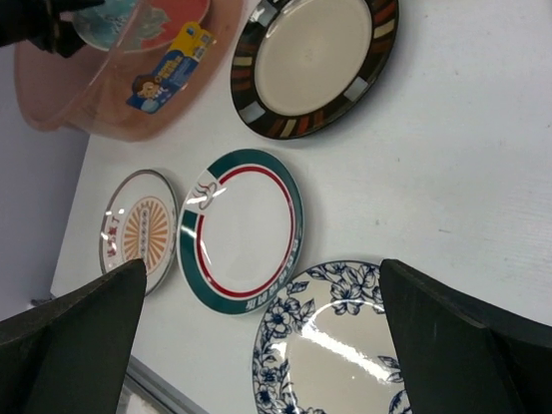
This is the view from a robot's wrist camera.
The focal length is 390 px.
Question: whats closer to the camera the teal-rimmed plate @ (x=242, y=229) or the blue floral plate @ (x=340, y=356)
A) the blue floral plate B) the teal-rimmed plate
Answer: A

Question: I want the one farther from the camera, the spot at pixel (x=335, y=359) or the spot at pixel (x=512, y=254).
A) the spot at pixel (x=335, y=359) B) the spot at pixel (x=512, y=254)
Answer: A

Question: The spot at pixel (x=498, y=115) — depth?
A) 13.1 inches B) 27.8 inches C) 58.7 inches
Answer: A

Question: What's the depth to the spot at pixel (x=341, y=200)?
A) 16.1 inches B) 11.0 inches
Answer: A

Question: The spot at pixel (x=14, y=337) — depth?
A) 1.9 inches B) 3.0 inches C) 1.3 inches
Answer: B

